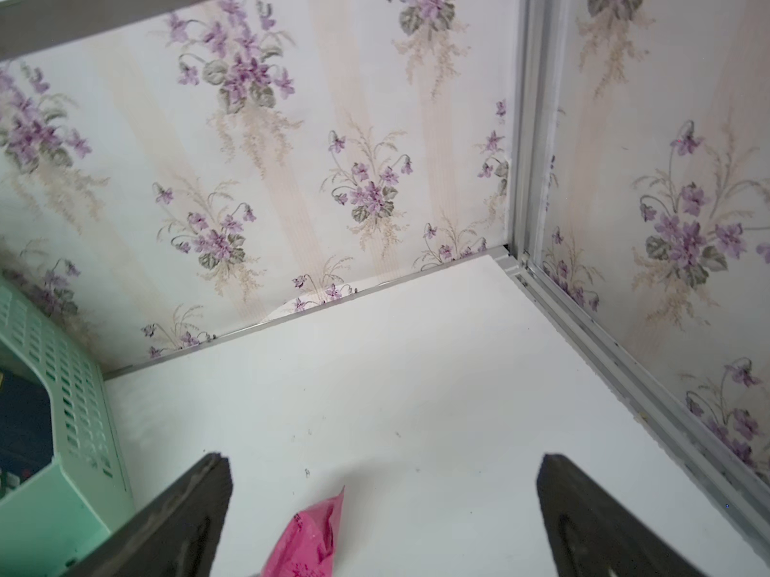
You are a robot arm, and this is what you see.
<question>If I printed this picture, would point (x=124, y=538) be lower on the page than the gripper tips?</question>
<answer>Yes.</answer>
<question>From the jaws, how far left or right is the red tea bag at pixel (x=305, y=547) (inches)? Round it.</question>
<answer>Left: 2in.</answer>
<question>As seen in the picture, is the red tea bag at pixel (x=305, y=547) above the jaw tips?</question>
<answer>No.</answer>
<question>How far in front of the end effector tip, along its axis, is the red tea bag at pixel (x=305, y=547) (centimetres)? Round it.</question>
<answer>Roughly 6cm.</answer>
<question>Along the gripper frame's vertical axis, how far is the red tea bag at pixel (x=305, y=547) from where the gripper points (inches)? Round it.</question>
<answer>Down: 6in.</answer>
